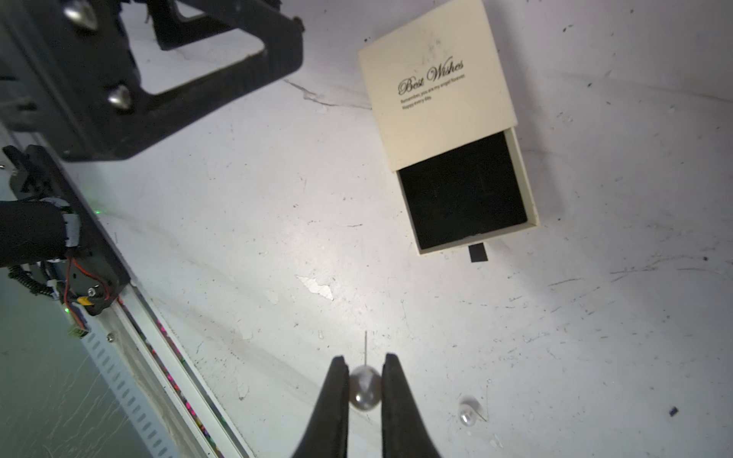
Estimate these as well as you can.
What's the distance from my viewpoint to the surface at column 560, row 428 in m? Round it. approx. 0.19 m
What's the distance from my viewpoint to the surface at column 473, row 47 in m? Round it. approx. 0.15 m
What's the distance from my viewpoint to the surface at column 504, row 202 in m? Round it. approx. 0.17 m
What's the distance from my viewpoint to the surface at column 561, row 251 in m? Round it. approx. 0.18 m
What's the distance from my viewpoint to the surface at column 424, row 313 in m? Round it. approx. 0.21 m
